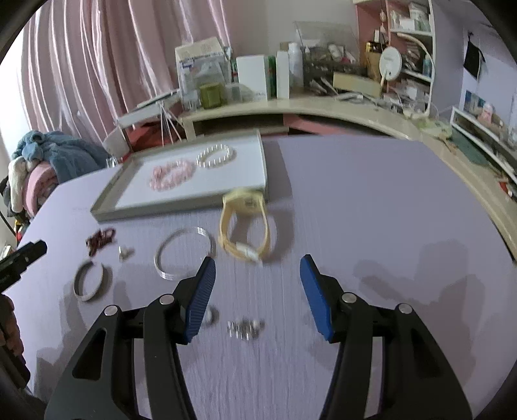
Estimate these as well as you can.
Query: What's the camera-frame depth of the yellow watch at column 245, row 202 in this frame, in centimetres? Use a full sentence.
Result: The depth of the yellow watch at column 245, row 202 is 21.8 centimetres.
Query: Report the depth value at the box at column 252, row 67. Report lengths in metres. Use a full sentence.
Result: Along the camera's viewing axis, the box at column 252, row 67 is 0.592 metres out.
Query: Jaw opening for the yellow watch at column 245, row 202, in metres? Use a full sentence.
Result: The yellow watch at column 245, row 202 is approximately 0.056 metres in width.
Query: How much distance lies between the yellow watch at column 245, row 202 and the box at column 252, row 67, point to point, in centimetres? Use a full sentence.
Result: The estimated distance from the box at column 252, row 67 to the yellow watch at column 245, row 202 is 63.4 centimetres.
